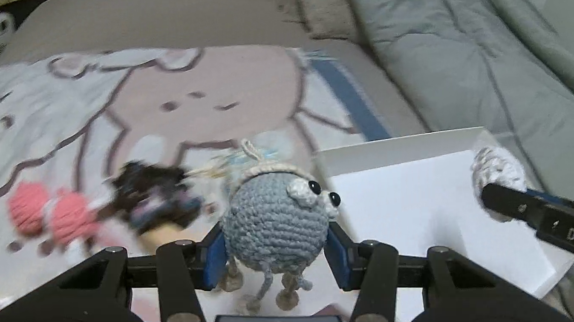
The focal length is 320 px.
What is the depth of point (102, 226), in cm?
29.4
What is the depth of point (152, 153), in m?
0.376
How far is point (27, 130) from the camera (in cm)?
35.7
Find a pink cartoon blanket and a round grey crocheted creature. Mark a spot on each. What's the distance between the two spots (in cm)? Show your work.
Pink cartoon blanket: pixel (61, 122), depth ≈ 38.4 cm
Round grey crocheted creature: pixel (274, 223), depth ≈ 12.3 cm
Offset in the image plane ≈ 32.3 cm
Depth offset = 38.4 − 12.3 = 26.1 cm
Straight-line distance = √(offset in the image plane² + depth offset²) = √(32.3² + 26.1²) = 41.5 cm
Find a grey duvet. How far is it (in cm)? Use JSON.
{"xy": [468, 51], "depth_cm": 54.0}
